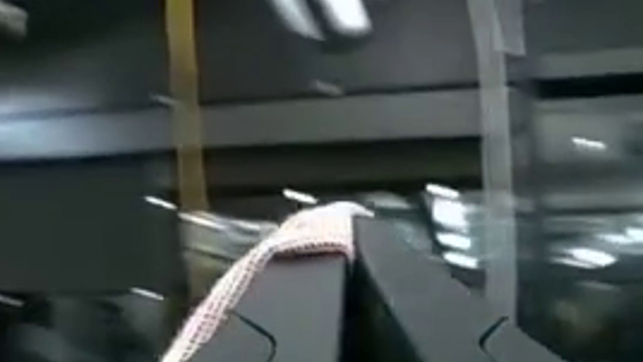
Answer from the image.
(1) Give an estimate of the distance between the surface at 373,61 and the surface at 521,10. Round it.
Solution: Around 0.6 m.
(2) how far away is the surface at 130,183 from the surface at 313,140
Round it.
Solution: I'd say 0.8 m.
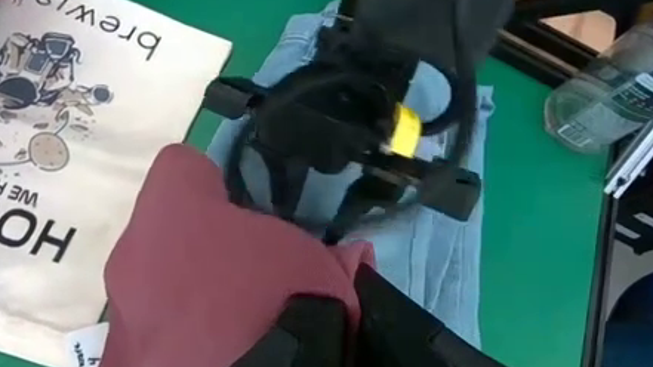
(3) Give an estimate of the distance between the surface at 630,37 and the surface at 468,286. Round it.
Solution: Around 0.3 m.
(4) how far away is the surface at 569,18 from the surface at 31,176
Round it.
Solution: I'd say 0.6 m.
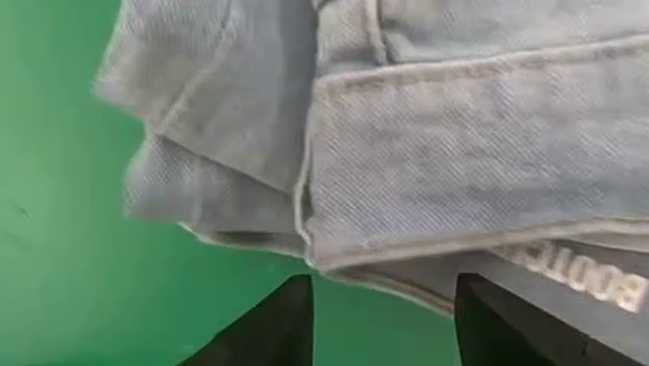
(5) Give an estimate of the distance between the surface at 479,345 and the surface at 205,253. Round it.
Solution: Around 0.1 m.
(6) how far away is the surface at 115,134 from the surface at 346,314
Round it.
Solution: I'd say 0.1 m.
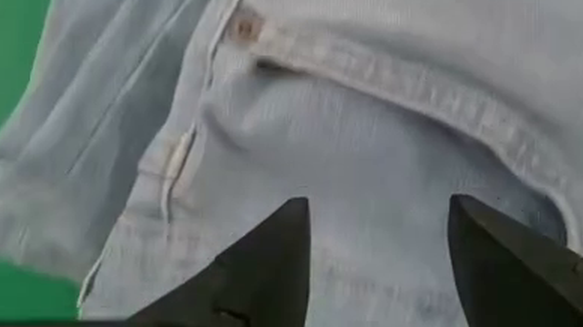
(7) Give an estimate of the distance between the surface at 519,317 and the surface at 51,53. Round it.
Solution: Around 0.2 m.
(8) how far away is the surface at 459,228 from the surface at 3,39
Round it.
Solution: I'd say 0.2 m.
